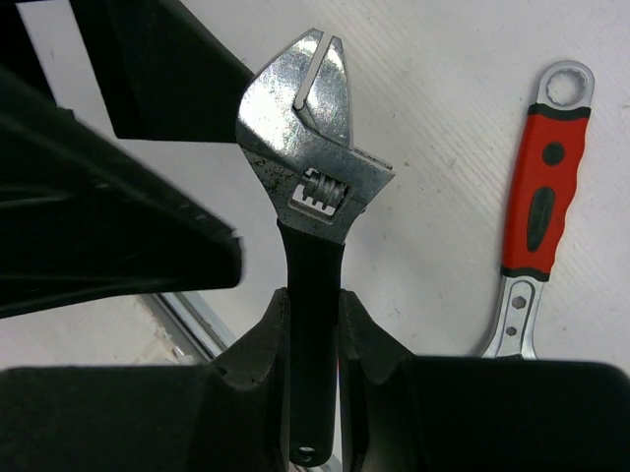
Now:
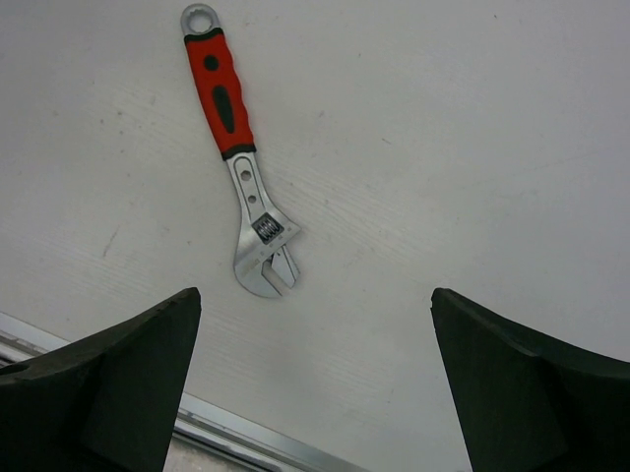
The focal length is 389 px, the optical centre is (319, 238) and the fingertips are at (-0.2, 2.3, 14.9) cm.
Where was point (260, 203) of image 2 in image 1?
[519, 340]
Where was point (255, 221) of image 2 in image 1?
[500, 356]
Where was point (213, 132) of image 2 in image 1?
[506, 238]
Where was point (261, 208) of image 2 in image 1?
[516, 346]
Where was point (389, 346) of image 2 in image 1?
out of view
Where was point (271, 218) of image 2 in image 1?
[520, 361]
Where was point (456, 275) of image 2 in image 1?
out of view
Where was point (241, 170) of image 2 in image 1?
[517, 294]
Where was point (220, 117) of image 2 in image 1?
[528, 228]
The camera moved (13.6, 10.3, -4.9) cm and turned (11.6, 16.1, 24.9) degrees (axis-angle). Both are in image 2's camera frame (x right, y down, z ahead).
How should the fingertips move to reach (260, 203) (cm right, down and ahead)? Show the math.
In image 1: (519, 340)
Lens distortion: small
Corrected for the turn = (519, 340) rotated by (-11.6, -16.1, -24.9) degrees = (443, 343)
Disparity in x = 443 - 260 = 183 px
Pixels from centre = 443 - 319 = 124 px
Depth = (focal length × move right - pixels from centre × move ahead) / disparity = (389 × 13.6 - 124 × (-4.9)) / 183 = (5290.4 - (-607.6)) / 183 = 5898 / 183 = 32.2 cm
Right of the camera = (x - centre x) × depth / focal length = (260 - 319) × 32.2 / 389 = -4.9 cm
Down from the camera = (y - centre y) × depth / focal length = (203 - 238) × 32.2 / 389 = -2.9 cm
Offset = (right, down, depth) - fingertips = (-4.9, -2.9, 32.2) - (-0.2, 2.3, 14.9) = (-4.7, -5.2, 17.3) cm
Between the fingers? no
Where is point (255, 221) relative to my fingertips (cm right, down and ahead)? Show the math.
In image 1: (500, 356)
Lens distortion: small
Corrected for the turn = (500, 356) rotated by (-11.6, -16.1, -24.9) degrees = (436, 365)
Disparity in x = 436 - 255 = 181 px
Pixels from centre = 436 - 319 = 117 px
Depth = (focal length × move right - pixels from centre × move ahead) / disparity = (389 × 13.6 - 117 × (-4.9)) / 181 = (5290.4 - (-573.3)) / 181 = 5863.7 / 181 = 32.4 cm
Right of the camera = (x - centre x) × depth / focal length = (255 - 319) × 32.4 / 389 = -5.3 cm
Down from the camera = (y - centre y) × depth / focal length = (221 - 238) × 32.4 / 389 = -1.4 cm
Offset = (right, down, depth) - fingertips = (-5.3, -1.4, 32.4) - (-0.2, 2.3, 14.9) = (-5.1, -3.7, 17.5) cm
Between the fingers? no
